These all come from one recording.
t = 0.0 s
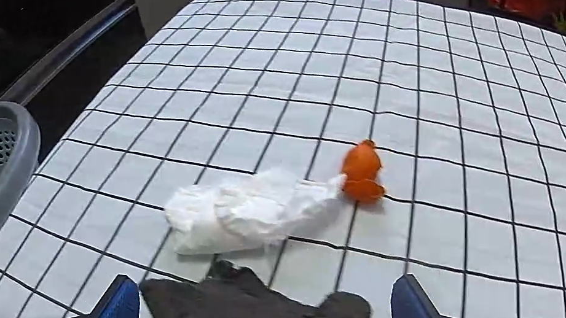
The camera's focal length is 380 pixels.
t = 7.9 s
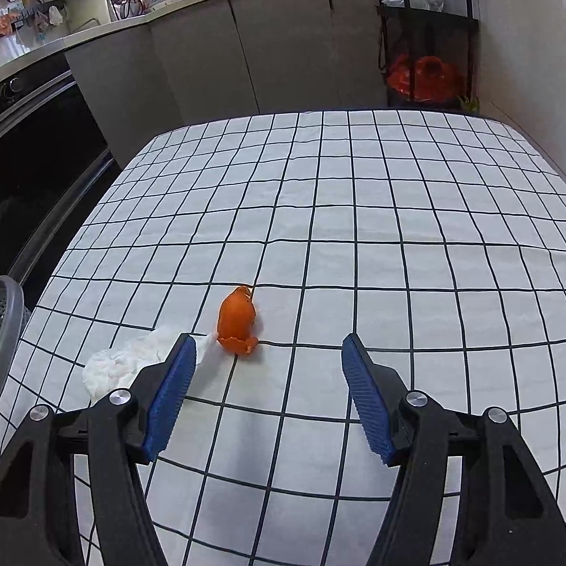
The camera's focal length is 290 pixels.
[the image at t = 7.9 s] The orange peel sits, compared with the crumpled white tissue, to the right in the photo.
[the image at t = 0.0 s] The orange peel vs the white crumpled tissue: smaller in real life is the orange peel.
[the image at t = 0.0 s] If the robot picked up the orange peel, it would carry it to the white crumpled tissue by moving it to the left in the frame.
